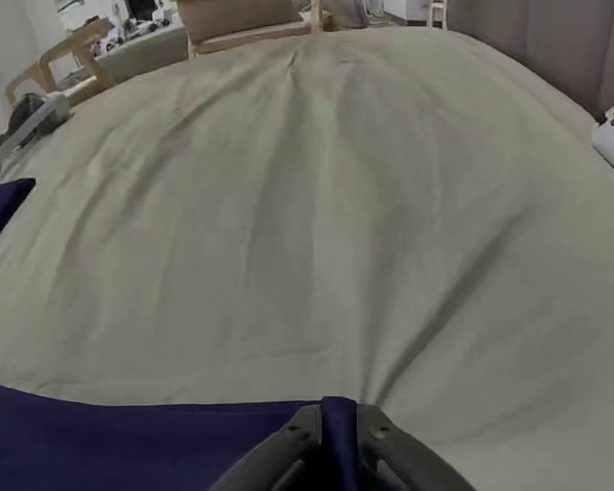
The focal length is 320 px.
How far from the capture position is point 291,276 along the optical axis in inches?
5.93

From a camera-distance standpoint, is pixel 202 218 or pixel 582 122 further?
pixel 582 122

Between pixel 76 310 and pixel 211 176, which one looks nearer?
pixel 76 310

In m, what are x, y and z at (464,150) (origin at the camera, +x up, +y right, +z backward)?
(0.070, 0.111, -0.204)

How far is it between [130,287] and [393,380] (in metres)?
0.148

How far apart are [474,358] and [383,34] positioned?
24.75 inches

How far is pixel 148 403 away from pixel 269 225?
0.364 ft

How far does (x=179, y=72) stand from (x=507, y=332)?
662 millimetres

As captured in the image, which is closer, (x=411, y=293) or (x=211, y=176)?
(x=411, y=293)

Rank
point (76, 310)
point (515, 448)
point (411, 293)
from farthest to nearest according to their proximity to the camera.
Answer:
point (76, 310), point (411, 293), point (515, 448)

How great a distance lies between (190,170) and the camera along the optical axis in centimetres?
23.7

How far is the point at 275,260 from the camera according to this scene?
159mm

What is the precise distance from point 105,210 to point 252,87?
9.01 inches

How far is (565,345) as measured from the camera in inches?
3.97

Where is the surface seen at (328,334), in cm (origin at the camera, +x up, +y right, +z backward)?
(-3.6, 0.9, -12.7)

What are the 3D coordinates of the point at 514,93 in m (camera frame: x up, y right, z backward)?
(0.176, 0.223, -0.277)

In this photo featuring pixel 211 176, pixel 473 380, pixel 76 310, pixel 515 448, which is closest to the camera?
pixel 515 448

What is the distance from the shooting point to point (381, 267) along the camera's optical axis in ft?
0.478

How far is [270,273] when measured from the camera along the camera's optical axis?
0.505ft

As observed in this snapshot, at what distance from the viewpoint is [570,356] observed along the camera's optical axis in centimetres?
9.7

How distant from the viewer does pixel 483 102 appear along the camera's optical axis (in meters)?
0.261

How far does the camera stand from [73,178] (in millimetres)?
291
